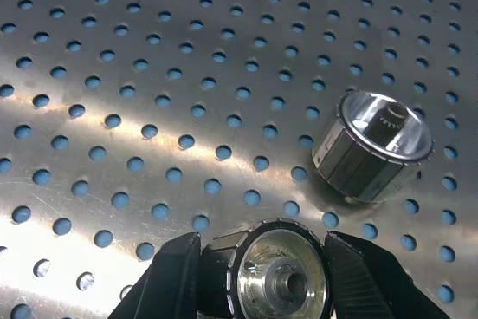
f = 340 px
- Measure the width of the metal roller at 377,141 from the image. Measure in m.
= 0.038
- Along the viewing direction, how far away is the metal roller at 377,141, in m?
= 0.140
